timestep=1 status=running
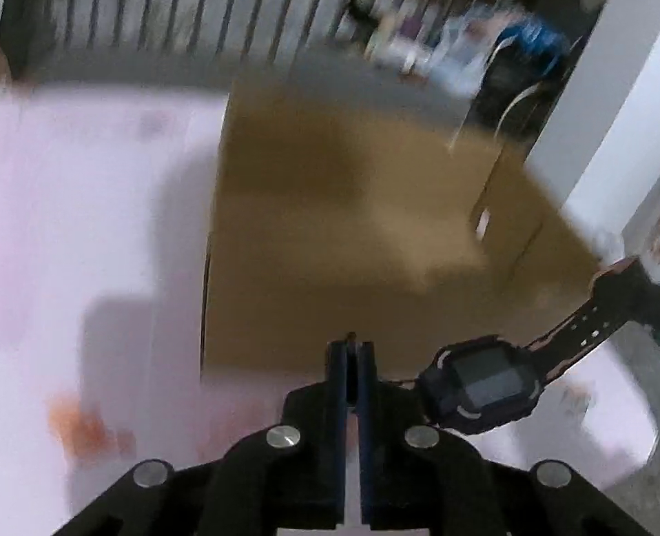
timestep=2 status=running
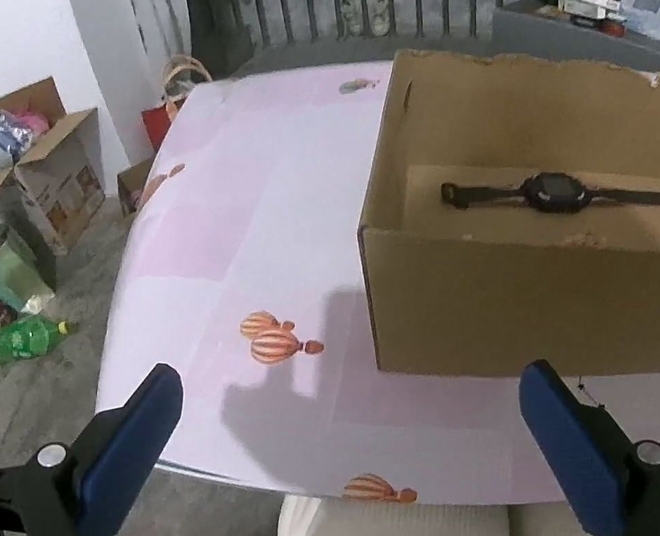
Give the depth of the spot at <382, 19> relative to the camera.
About 79.3 inches.

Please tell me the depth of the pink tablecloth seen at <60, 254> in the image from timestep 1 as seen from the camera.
About 11.4 inches.

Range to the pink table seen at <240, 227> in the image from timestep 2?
About 14.1 inches.

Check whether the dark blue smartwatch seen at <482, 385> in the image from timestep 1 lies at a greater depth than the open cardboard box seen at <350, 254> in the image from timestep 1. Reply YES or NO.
NO.

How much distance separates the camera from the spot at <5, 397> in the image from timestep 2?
About 32.3 inches.

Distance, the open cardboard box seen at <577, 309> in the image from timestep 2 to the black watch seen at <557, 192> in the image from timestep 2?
About 6.9 inches.

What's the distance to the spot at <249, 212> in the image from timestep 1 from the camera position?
About 15.3 inches.

